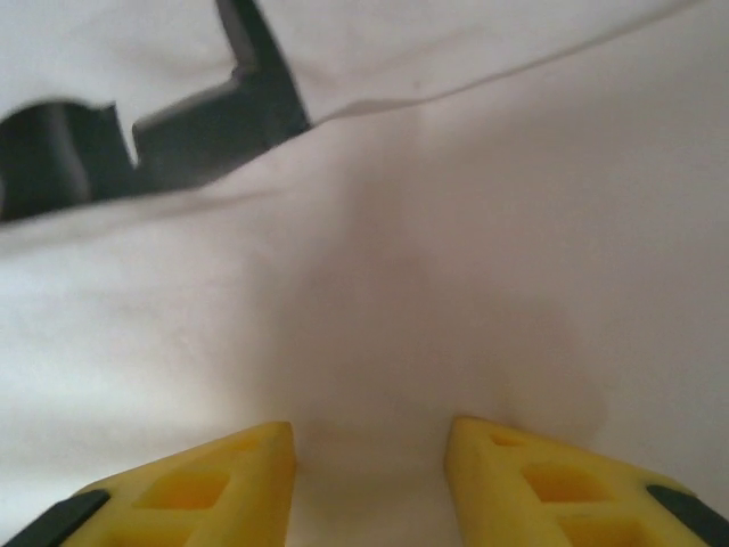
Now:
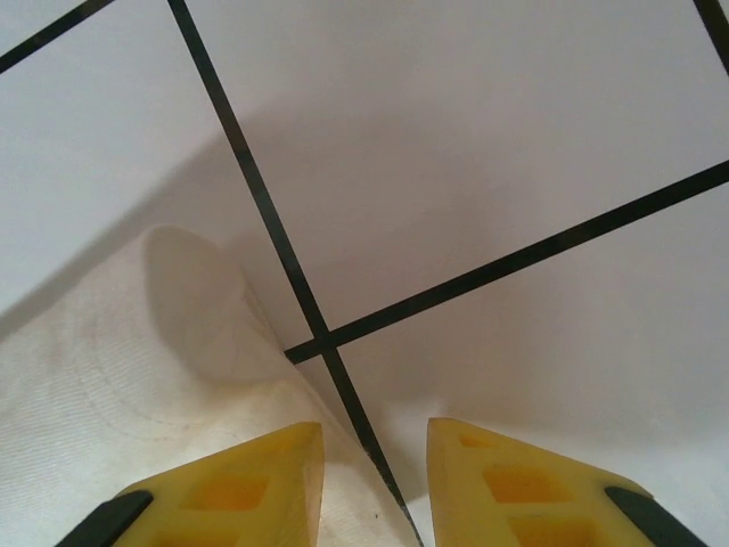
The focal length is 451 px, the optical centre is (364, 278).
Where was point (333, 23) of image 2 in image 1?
out of view
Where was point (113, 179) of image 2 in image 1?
out of view
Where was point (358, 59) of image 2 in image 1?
out of view
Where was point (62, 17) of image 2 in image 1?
out of view
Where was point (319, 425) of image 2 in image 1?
on the gripper
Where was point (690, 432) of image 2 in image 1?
out of view
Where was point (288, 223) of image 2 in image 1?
out of view
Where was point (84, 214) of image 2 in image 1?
out of view
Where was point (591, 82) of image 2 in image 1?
out of view
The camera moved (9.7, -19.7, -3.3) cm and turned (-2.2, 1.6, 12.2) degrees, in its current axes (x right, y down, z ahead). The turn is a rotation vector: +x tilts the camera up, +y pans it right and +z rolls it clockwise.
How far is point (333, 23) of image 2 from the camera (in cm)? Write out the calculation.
Same point in image 1: out of view, so can't triangulate
Depth ≈ 10.2 cm
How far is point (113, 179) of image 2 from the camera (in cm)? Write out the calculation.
Same point in image 1: out of view, so can't triangulate
Depth ≈ 11.4 cm
